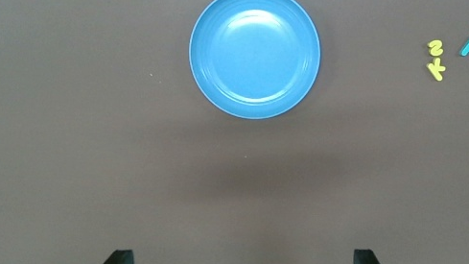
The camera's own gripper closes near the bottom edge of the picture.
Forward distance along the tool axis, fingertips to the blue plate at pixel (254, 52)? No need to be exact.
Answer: 17 inches
